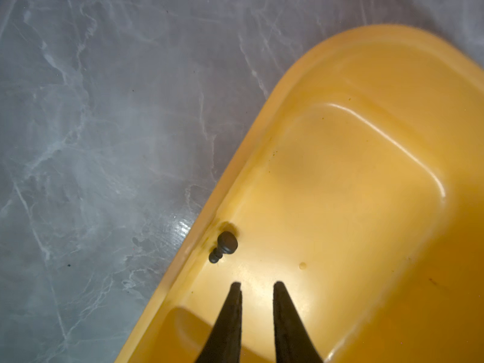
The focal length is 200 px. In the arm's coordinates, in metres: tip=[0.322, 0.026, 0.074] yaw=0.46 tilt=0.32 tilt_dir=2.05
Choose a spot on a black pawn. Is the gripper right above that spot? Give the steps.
Black pawn: pixel (226, 240)
Spot straight below the gripper: (256, 237)
Error right in the picture ≈ -0.021 m
Error up in the picture ≈ 0.002 m
Picture right, in the arm's axes = (cos(yaw), sin(yaw)) = (cos(0.46), sin(0.46)) = (0.896, 0.444)
Picture up, in the arm's axes = (-sin(yaw), cos(yaw)) = (-0.444, 0.896)
Move = error right × picture right + error up × picture up = -0.021 × (0.896, 0.444) + 0.002 × (-0.444, 0.896) = (-0.020, -0.008) m
New position = tip + move = (0.322, 0.026) + (-0.020, -0.008) = (0.302, 0.018) m
Distance to move = √((-0.020)² + (-0.008)²) = 0.022 m
Lined up (within 0.02 m)? 0.022 ≥ 0.02, so no
